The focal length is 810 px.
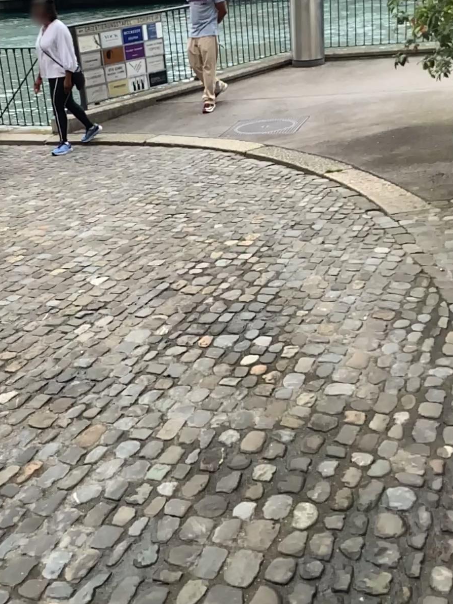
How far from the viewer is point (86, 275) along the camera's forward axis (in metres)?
4.62

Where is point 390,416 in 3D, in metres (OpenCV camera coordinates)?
(0.60, 0.42, 3.00)

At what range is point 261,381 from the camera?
130 inches

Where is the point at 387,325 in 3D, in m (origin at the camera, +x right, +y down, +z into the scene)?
(0.74, 0.11, 3.74)

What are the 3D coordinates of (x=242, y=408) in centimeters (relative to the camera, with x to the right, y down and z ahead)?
(6, 41, 312)

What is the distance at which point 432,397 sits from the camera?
10.2ft

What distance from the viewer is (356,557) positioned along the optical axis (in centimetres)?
232

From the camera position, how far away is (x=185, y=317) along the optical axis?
3970mm

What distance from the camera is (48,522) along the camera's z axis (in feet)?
8.31

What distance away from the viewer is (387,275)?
4296 mm

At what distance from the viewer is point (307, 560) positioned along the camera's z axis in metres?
2.32

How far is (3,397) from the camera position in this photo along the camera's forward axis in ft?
10.9

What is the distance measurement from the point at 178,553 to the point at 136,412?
841mm
